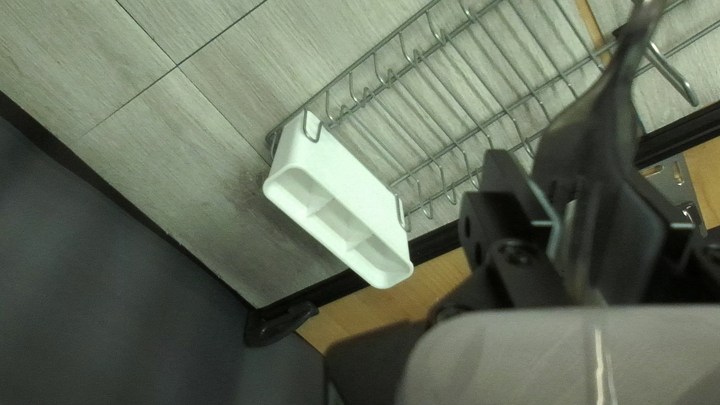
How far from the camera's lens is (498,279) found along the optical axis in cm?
11.1

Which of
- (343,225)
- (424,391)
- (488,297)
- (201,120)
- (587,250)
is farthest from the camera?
(201,120)

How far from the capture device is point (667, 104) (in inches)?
19.15

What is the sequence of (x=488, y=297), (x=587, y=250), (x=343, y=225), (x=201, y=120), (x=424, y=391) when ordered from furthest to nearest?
(x=201, y=120)
(x=343, y=225)
(x=587, y=250)
(x=488, y=297)
(x=424, y=391)

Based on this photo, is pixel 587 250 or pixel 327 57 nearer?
pixel 587 250

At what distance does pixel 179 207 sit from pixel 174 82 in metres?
0.154

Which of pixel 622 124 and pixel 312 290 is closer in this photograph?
pixel 622 124

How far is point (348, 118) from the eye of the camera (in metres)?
0.494

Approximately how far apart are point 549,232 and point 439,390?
0.061 m

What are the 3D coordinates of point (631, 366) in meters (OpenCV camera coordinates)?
(0.037, 0.022, 0.074)

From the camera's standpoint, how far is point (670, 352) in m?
0.076

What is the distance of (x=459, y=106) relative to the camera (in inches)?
19.24

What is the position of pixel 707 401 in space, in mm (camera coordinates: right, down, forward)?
(44, 25, 70)

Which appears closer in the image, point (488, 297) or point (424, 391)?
point (424, 391)

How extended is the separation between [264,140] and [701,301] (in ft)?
1.471

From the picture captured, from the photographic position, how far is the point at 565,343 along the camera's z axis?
0.078 m

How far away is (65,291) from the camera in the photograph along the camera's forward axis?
0.517 m

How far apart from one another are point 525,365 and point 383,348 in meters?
0.034

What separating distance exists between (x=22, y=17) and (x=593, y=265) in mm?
494

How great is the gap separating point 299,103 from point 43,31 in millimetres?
230

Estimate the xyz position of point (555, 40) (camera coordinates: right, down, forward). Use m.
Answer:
(0.162, -0.135, 0.449)

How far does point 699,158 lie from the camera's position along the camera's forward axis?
521mm

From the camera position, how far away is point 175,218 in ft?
1.935
